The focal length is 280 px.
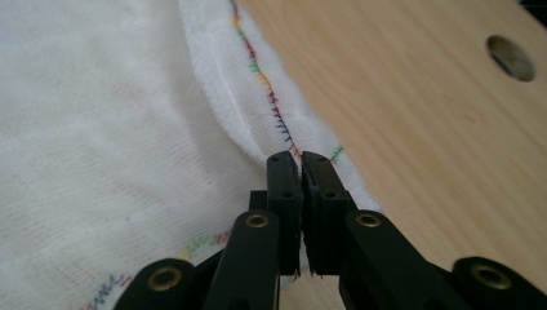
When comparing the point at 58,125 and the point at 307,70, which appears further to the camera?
the point at 307,70

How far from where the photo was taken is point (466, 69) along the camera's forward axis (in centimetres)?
21.2

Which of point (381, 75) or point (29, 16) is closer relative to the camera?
point (29, 16)

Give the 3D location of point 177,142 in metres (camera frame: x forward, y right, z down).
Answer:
(0.128, -0.044, -0.005)

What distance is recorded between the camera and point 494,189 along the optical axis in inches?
6.70

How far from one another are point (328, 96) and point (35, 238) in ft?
0.488

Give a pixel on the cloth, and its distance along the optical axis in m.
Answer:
(97, 129), 0.118 m

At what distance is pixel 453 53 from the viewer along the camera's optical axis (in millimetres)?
216

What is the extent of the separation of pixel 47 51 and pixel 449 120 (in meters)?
0.227

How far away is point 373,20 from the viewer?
0.205m

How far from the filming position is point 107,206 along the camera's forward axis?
0.110 m

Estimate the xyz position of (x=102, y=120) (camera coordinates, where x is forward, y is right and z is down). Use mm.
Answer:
(121, -74, -15)

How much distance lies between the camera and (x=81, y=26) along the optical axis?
0.444 ft

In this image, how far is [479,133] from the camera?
18.7 centimetres

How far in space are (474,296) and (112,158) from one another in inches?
4.96

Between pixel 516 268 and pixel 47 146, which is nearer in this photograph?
pixel 47 146

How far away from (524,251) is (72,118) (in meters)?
0.240

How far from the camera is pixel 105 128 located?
0.394 ft
